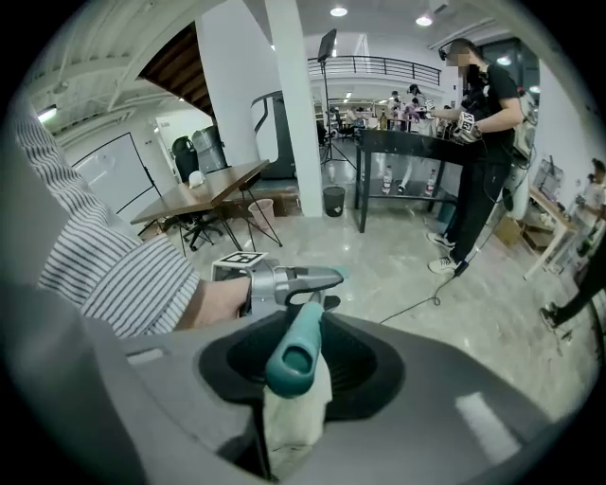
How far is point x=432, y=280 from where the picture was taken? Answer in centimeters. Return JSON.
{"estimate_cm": 81}

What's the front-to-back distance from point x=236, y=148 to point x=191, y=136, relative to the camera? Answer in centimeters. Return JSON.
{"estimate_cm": 52}

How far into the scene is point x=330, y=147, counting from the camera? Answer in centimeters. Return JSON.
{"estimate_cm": 161}

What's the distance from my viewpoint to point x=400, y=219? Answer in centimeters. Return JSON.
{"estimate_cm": 134}

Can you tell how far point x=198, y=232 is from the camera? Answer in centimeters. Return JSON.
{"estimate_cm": 149}

